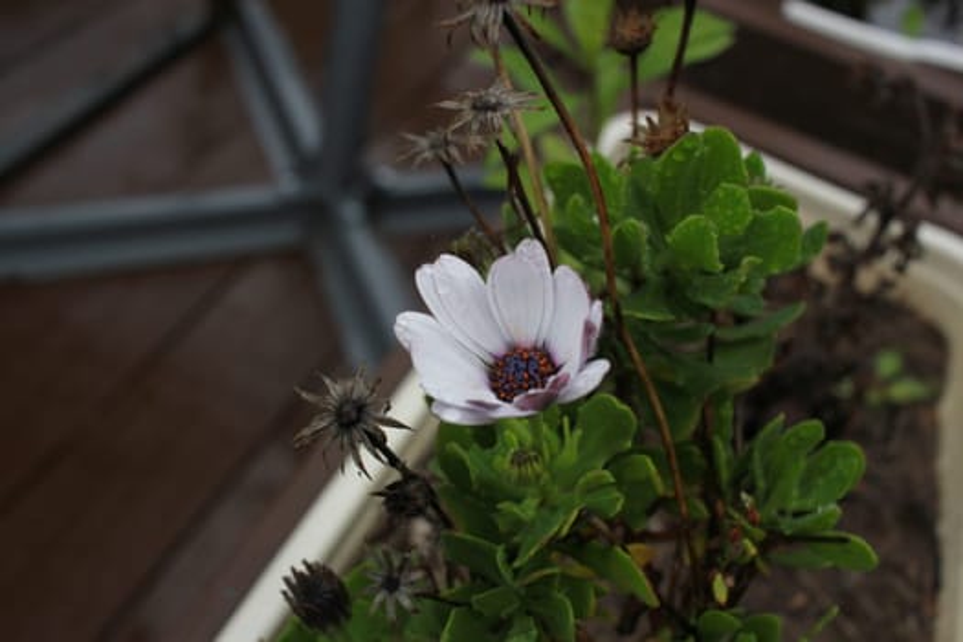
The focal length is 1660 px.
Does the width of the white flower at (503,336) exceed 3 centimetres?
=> Yes
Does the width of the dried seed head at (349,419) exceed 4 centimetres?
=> No
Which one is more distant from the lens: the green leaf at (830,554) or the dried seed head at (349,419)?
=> I think the green leaf.
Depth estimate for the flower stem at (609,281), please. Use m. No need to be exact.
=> Approximately 0.38 metres.
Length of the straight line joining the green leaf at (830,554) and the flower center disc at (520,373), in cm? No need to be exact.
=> I'd say 10 centimetres.
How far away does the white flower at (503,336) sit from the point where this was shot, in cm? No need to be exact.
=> 39 centimetres from the camera.
